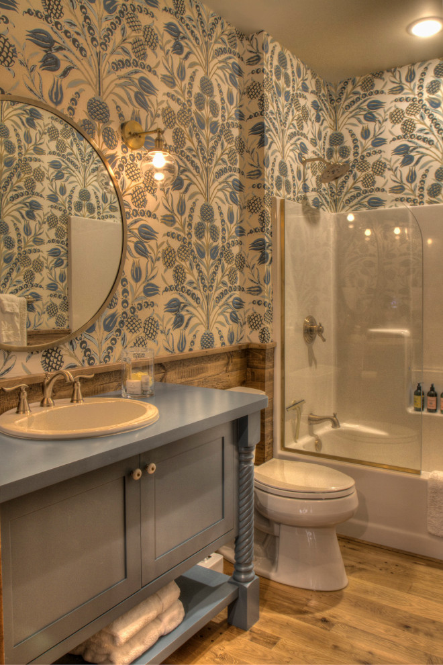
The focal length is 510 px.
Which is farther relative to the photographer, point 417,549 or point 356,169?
point 356,169

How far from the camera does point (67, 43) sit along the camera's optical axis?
5.81 ft

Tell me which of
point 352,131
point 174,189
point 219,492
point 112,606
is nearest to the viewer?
point 112,606

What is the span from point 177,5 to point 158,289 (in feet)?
4.15

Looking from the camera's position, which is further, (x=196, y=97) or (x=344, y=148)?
(x=344, y=148)

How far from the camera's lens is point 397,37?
2.80m

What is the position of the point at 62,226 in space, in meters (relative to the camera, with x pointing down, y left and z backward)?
(-0.36, 0.55, -1.76)

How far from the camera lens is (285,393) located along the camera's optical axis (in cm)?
280

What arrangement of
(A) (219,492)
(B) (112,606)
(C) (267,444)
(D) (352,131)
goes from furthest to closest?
(D) (352,131) → (C) (267,444) → (A) (219,492) → (B) (112,606)

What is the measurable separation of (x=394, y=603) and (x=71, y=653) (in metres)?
1.24

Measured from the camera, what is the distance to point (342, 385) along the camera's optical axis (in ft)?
8.91

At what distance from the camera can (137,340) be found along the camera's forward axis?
210cm

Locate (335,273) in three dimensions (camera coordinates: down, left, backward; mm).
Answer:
(-315, -609, -2742)

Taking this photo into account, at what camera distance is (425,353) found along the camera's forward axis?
3.07 meters

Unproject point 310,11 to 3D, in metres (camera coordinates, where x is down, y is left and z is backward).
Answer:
(-1.58, -0.44, -2.53)

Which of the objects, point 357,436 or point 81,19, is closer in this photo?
point 81,19

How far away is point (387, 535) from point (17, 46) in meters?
2.53

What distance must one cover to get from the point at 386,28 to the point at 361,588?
274cm

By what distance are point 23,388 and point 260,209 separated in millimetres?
1620

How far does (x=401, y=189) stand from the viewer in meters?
3.21

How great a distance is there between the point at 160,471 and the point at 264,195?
5.54ft

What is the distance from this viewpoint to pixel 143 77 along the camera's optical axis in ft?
6.88

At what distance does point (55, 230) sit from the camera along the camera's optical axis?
174cm
